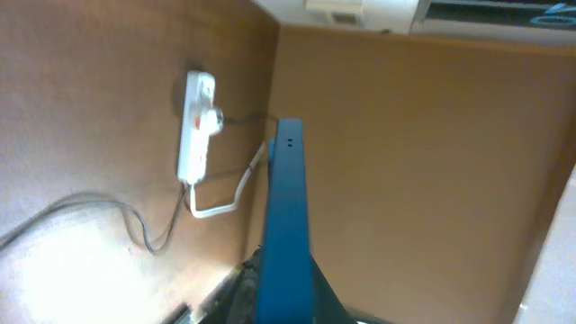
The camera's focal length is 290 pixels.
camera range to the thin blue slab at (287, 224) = 9.0 centimetres
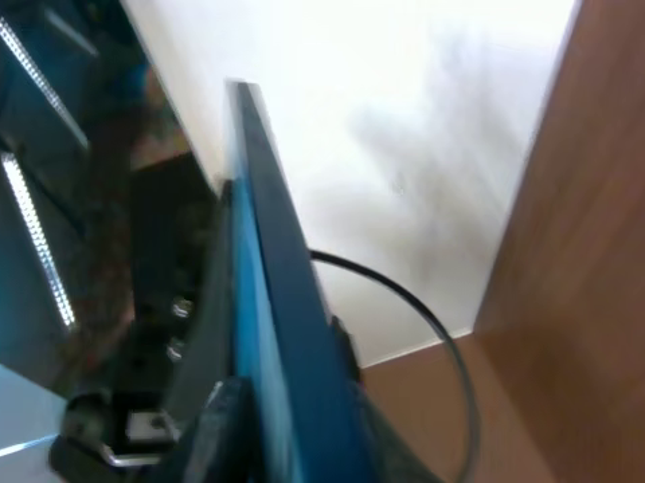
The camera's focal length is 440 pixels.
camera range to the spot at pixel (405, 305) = 79.5 centimetres
